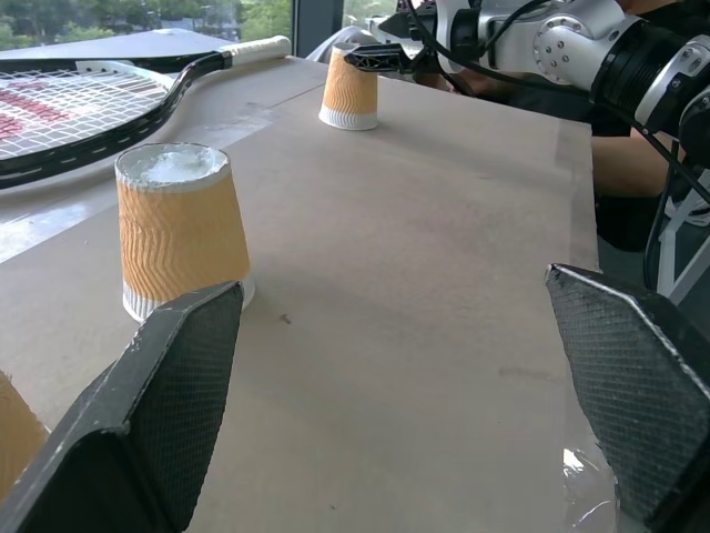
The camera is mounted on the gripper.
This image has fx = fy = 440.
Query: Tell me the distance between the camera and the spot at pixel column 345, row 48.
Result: Measured from the camera, the spot at pixel column 345, row 48 is 46.7 centimeters away.
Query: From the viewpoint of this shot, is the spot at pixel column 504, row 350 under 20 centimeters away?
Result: No
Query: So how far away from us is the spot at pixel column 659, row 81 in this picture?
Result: The camera's distance to the spot at pixel column 659, row 81 comes out to 31.7 centimeters.
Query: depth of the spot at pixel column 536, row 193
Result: The spot at pixel column 536, row 193 lies at roughly 42.8 centimeters from the camera.
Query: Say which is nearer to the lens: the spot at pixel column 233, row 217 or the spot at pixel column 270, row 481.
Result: In the depth comparison of the spot at pixel column 233, row 217 and the spot at pixel column 270, row 481, the closer one is the spot at pixel column 270, row 481.
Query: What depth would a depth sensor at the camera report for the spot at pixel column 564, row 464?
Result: By my estimate, the spot at pixel column 564, row 464 is 19.6 centimeters from the camera.
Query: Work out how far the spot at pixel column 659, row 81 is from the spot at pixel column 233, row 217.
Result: The 3D distance between the spot at pixel column 659, row 81 and the spot at pixel column 233, row 217 comes to 31.8 centimeters.
